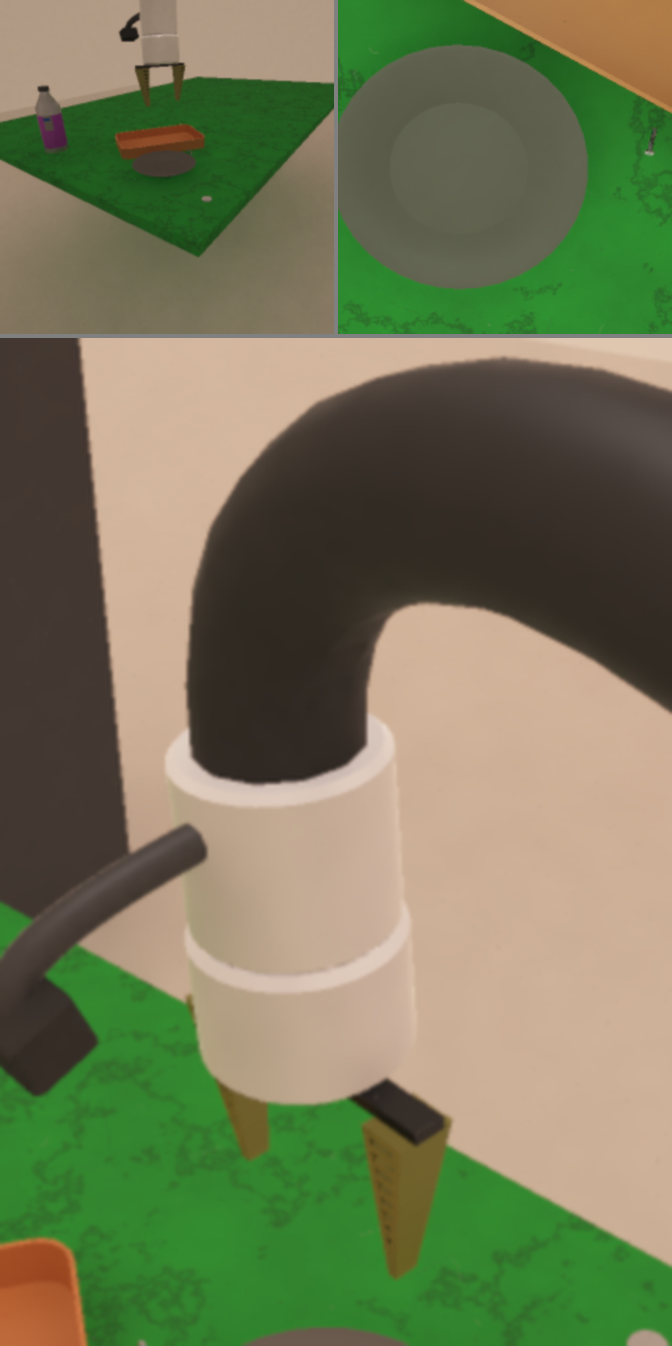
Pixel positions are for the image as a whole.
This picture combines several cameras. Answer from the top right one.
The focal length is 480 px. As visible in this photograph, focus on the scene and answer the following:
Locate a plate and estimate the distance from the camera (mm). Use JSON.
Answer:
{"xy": [458, 167], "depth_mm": 303}

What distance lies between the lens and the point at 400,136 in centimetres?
29.4

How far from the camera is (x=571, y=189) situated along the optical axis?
30.1cm

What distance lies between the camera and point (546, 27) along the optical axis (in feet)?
0.923

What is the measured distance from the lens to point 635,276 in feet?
1.120

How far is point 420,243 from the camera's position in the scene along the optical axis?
31.2 centimetres

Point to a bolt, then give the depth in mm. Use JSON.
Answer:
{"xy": [652, 140], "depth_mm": 306}

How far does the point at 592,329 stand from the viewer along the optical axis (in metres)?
0.354

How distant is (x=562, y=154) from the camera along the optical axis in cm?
29.6
